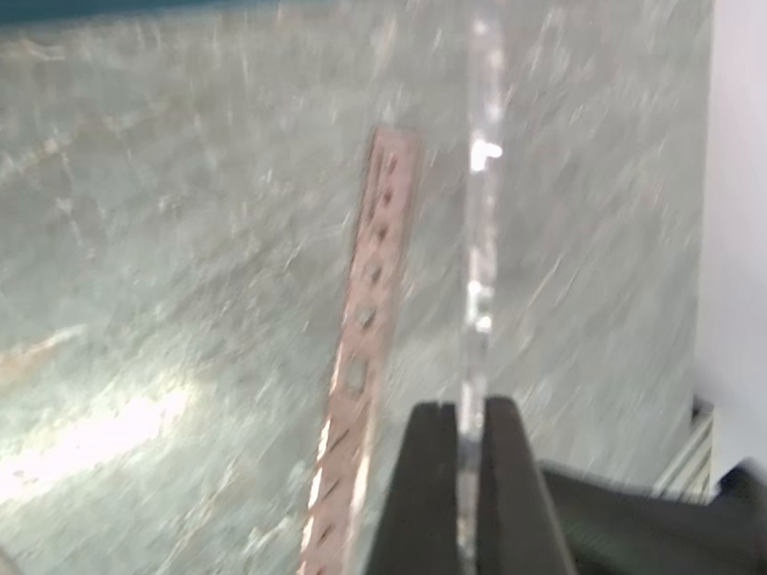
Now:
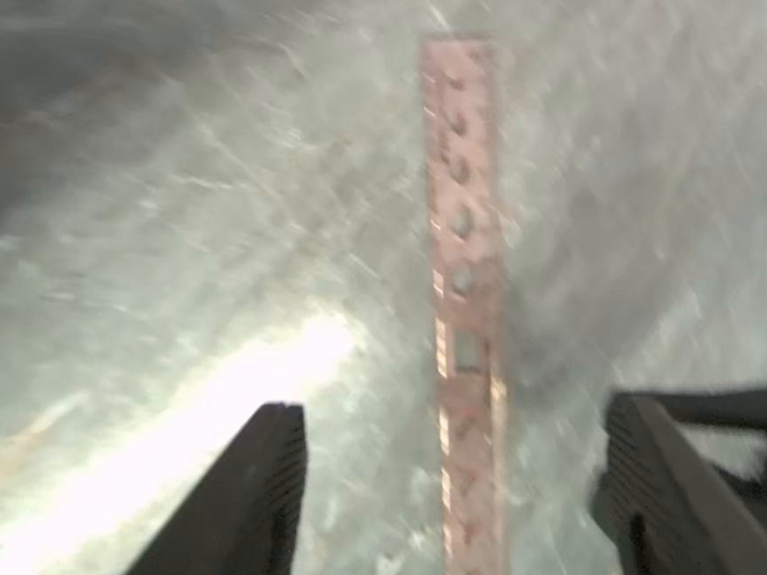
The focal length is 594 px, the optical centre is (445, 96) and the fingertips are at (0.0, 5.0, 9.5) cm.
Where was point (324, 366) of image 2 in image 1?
[248, 356]
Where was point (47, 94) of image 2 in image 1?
[120, 112]
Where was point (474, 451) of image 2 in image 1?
[343, 461]
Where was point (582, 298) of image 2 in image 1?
[454, 358]
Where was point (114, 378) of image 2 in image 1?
[105, 322]
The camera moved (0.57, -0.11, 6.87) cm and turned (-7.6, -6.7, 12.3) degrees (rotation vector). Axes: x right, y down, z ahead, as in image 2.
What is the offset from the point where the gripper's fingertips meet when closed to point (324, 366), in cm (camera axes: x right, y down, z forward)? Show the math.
Same point in image 1: (248, 356)
Lens distortion: small
With the camera's turn undone = (248, 356) rotated by (7.6, 6.7, -12.3) degrees = (377, 288)
Disparity in y = 288 - 366 = -78 px
Pixels from centre = 288 - 96 = 192 px
Depth = (focal length * move down - pixels from centre * move ahead) / disparity = (594 * (-0.11) - 192 * 6.87) / (-78) = (-65.34 - 1319.04) / (-78) = -1384.38 / (-78) = 17.7 cm
Right of the camera: about -3.6 cm
Down from the camera: about 7.6 cm
From the fingertips = (right, down, depth) - fingertips = (-3.6, 7.6, 17.7) - (0.0, 5.0, 9.5) = (-3.6, 2.6, 8.2) cm
Would closing now pinch that exact spot? no
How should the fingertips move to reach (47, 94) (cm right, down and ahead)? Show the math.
Same point in image 1: (120, 112)
Lens distortion: small
With the camera's turn undone = (120, 112) rotated by (7.6, 6.7, -12.3) degrees = (207, 93)
Disparity in x = 207 - 47 = 160 px
Pixels from centre = 207 - 445 = -238 px
Depth = (focal length * move right - pixels from centre * move ahead) / disparity = (594 * 0.57 - (-238) * 6.87) / 160 = (338.58 - (-1635.06)) / 160 = 1973.64 / 160 = 12.3 cm
Right of the camera = (x - centre x) * depth / focal length = (47 - 445) * 12.3 / 594 = -8.2 cm
Down from the camera = (y - centre y) * depth / focal length = (94 - 96) * 12.3 / 594 = 0.0 cm
From the fingertips = (right, down, depth) - fingertips = (-8.2, 0.0, 12.3) - (0.0, 5.0, 9.5) = (-8.2, -5.0, 2.8) cm
Would closing now pinch that exact spot? no
